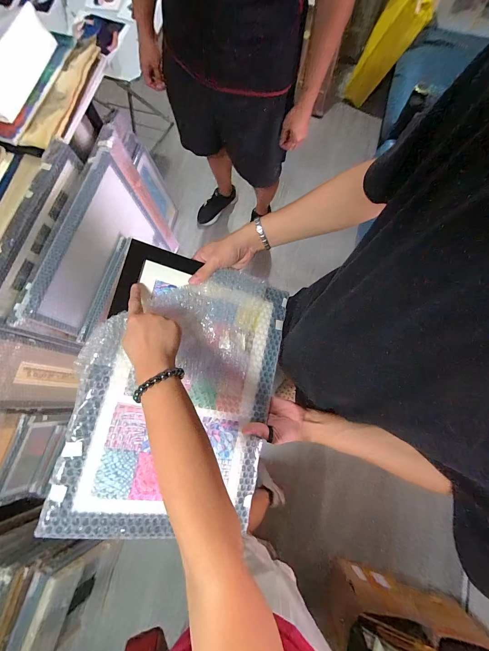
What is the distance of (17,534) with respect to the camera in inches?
40.06

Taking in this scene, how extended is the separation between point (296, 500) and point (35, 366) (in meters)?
1.247

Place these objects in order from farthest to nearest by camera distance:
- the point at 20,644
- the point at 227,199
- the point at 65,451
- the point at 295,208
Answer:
the point at 227,199
the point at 20,644
the point at 295,208
the point at 65,451

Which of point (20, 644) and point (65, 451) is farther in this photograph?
point (20, 644)

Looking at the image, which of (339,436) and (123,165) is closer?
(339,436)

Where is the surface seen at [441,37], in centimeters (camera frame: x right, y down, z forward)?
(98.3, -143.6, 143.0)

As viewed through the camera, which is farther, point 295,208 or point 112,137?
point 112,137

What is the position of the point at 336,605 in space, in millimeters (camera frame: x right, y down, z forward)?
(348, 1067, 1092)

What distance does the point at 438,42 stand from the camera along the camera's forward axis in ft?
4.715

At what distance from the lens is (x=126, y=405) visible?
43.9cm

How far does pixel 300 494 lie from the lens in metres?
1.389

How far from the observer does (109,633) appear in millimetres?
1191

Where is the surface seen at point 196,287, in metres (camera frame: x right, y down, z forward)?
(-0.080, -0.064, 0.477)

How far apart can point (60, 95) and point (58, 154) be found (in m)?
0.190

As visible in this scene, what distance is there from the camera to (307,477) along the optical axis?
1.442 m

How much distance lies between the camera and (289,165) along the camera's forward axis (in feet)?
5.303

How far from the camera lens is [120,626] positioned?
1.219m

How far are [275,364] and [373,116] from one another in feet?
6.825

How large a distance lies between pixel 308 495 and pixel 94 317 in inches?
49.28

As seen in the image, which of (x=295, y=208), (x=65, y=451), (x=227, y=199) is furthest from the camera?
(x=227, y=199)

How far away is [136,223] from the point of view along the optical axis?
45.38 inches

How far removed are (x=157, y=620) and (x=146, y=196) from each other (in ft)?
5.985

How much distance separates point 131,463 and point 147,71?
1.105m
